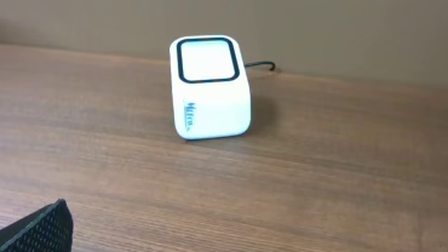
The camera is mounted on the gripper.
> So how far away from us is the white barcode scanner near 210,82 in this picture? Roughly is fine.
47 cm.
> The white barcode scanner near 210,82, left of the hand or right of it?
Should be left.
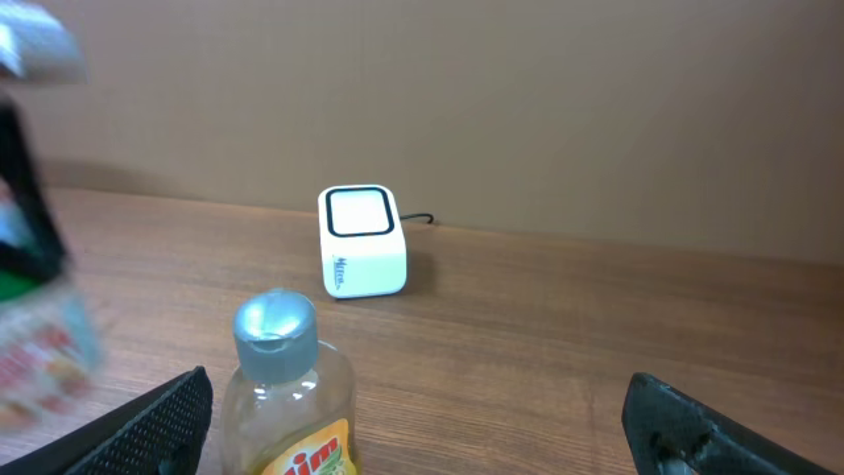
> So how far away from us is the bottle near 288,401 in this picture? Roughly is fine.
17 cm.
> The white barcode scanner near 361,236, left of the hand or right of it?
Should be left.
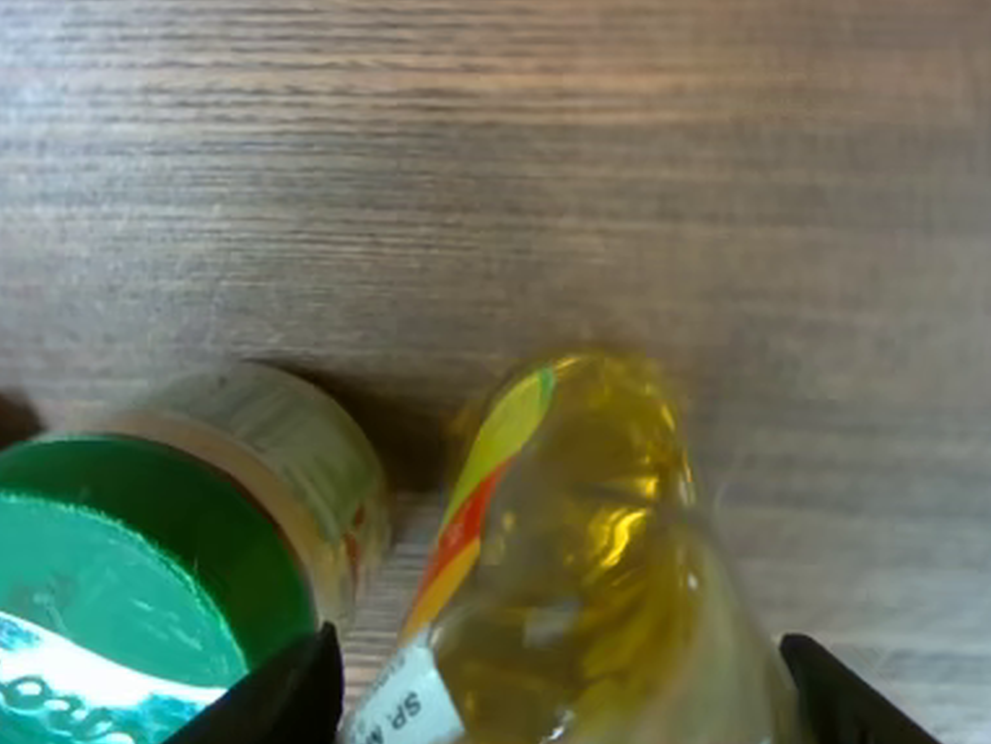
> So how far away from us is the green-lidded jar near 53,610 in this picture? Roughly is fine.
11 cm.
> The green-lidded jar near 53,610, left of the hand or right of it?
Should be left.
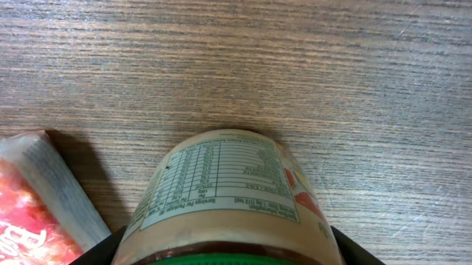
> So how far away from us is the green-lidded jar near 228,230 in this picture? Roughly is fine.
6 cm.
